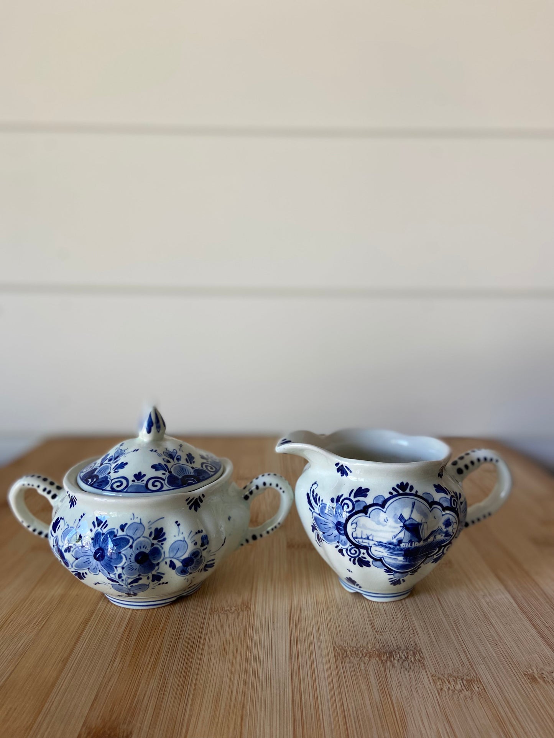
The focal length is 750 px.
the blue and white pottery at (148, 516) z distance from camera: 36.2 cm
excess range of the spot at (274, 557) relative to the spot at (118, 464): 6.9 cm
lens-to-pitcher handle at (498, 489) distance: 41.3 cm
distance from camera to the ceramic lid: 37.3 cm
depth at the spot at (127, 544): 35.8 cm
